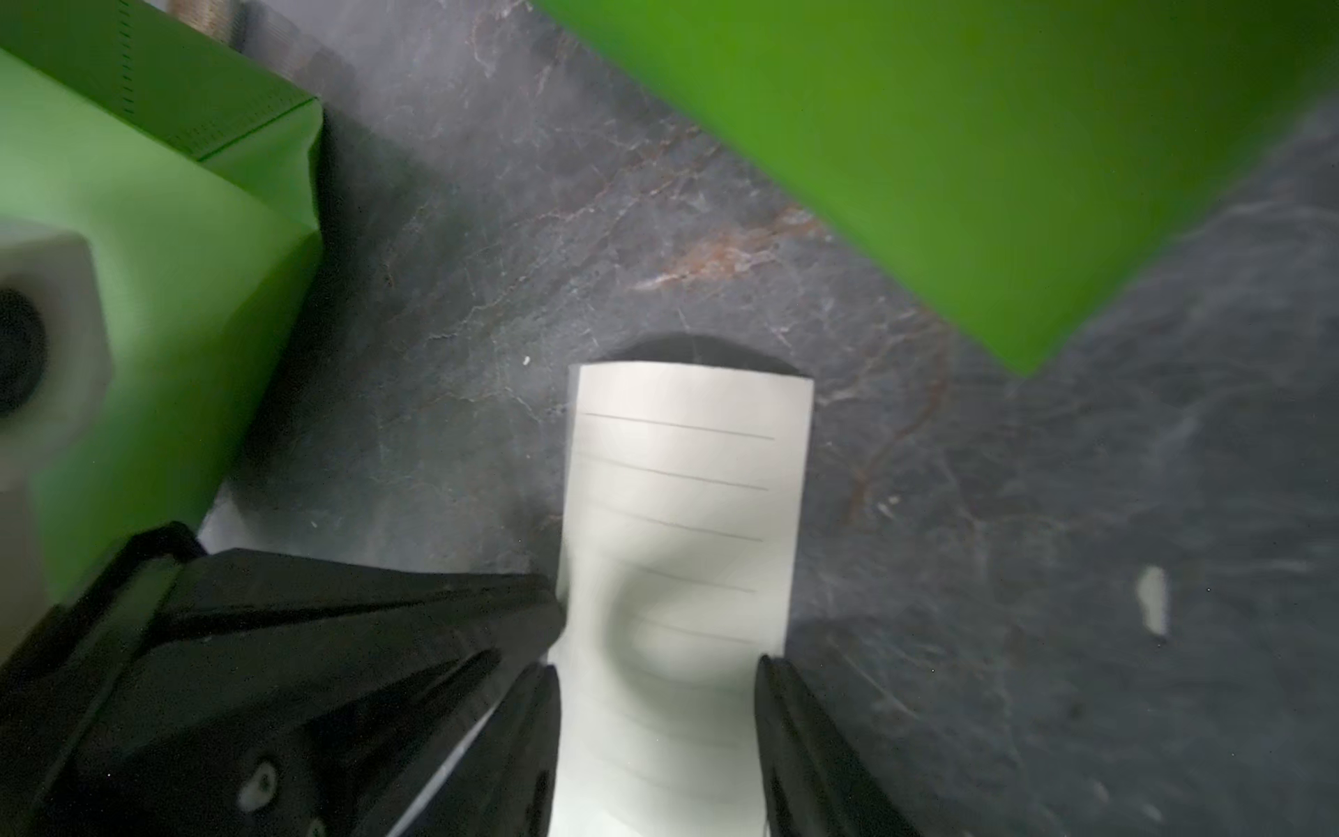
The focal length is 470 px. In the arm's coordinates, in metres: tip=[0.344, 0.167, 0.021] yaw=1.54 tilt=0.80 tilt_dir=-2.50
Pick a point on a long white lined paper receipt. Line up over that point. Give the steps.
Long white lined paper receipt: at (690, 440)
Going straight down, the gripper lands at: (690, 663)
Gap right in the image ≈ 0.000 m
Gap up in the image ≈ 0.047 m
Image right, in the arm's axes = (cos(yaw), sin(yaw)) = (cos(1.54), sin(1.54)) = (0.031, 1.000)
Image up, in the arm's axes = (-sin(yaw), cos(yaw)) = (-1.000, 0.031)
Move = gap right × image right + gap up × image up = 0.000 × (0.031, 1.000) + 0.047 × (-1.000, 0.031) = (-0.047, 0.001) m
New position = tip + move = (0.344, 0.167) + (-0.047, 0.001) = (0.297, 0.168) m
Distance to move = √((-0.047)² + 0.001²) = 0.047 m
Lined up to begin with (within 0.02 m)? 0.047 ≥ 0.02, so no
